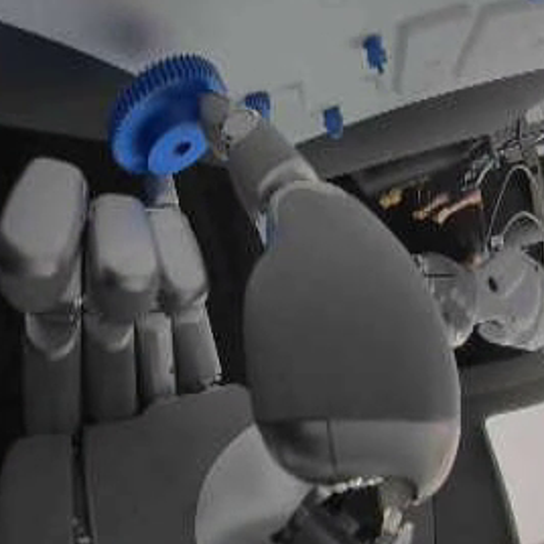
<question>Let me know the depth of pixel x=199, y=29. Round it.</question>
<answer>5 inches</answer>
<question>Camera distance of pixel x=7, y=49? Round it.</question>
<answer>3 inches</answer>
<question>What's the z-distance of pixel x=98, y=57 from the camera? Round it.</question>
<answer>4 inches</answer>
<question>Pixel x=323, y=33 closer than 3 inches to the lens?</question>
<answer>no</answer>
<question>how far apart pixel x=98, y=57 and pixel x=323, y=33
Round it.</question>
<answer>5 inches</answer>
<question>Nearer to camera: pixel x=279, y=55, or pixel x=394, y=92?</question>
<answer>pixel x=279, y=55</answer>
<question>How far does the camera sit from pixel x=59, y=47? Round it.</question>
<answer>4 inches</answer>
<question>What's the spatial distance between pixel x=7, y=49 and pixel x=199, y=29? Round it.</question>
<answer>4 inches</answer>
